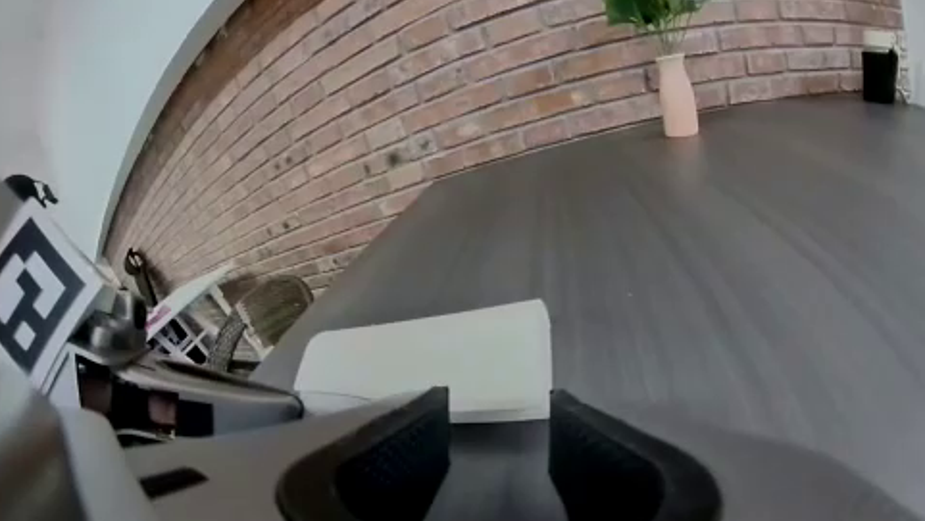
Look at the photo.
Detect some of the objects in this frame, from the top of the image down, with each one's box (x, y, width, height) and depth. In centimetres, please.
1. pink vase: [658, 54, 40, 84]; 38.9 cm
2. wicker chair: [208, 275, 105, 96]; 77.0 cm

